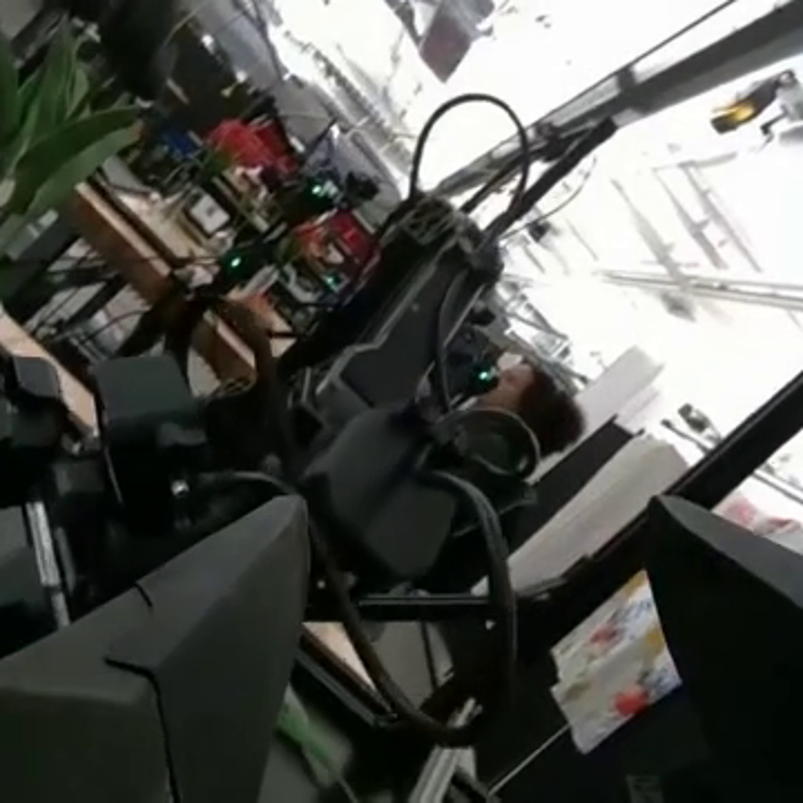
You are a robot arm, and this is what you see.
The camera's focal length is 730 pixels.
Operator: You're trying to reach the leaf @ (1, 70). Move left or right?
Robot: left
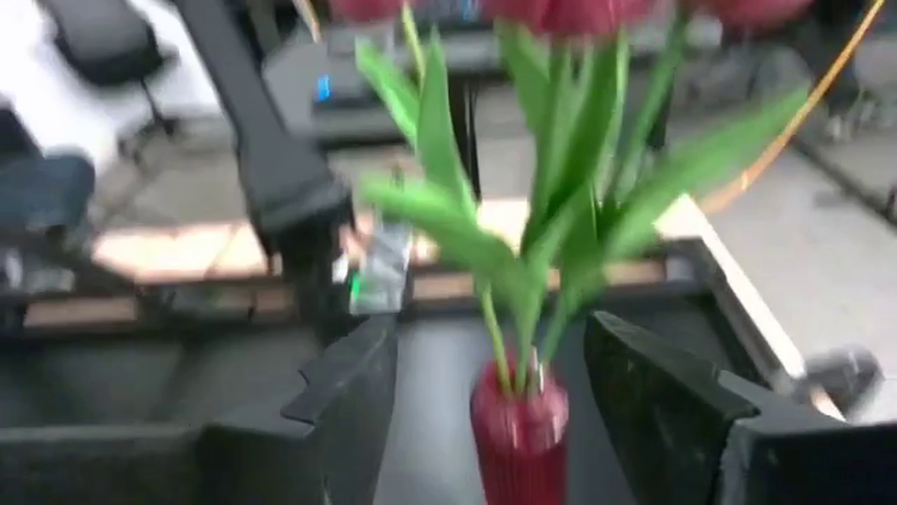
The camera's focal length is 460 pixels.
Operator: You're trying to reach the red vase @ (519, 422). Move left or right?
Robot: right
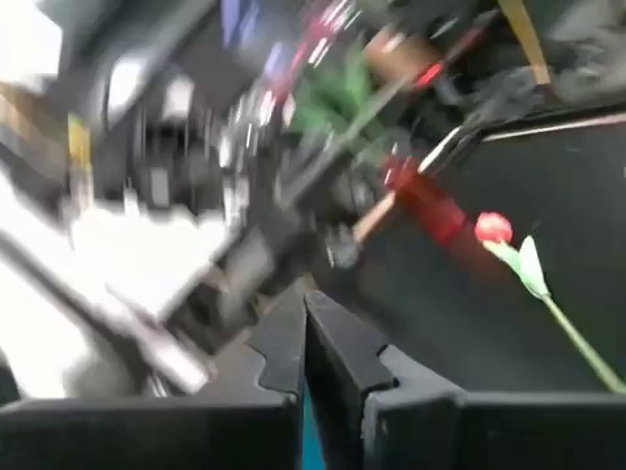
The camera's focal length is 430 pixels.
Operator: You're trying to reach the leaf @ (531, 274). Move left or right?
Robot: right
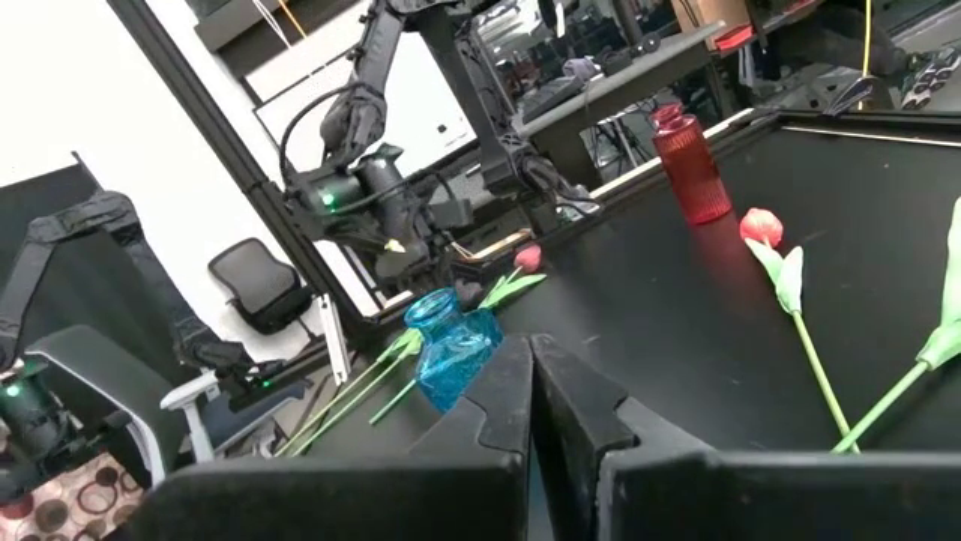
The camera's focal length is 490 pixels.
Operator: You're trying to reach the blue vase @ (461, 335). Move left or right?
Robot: left
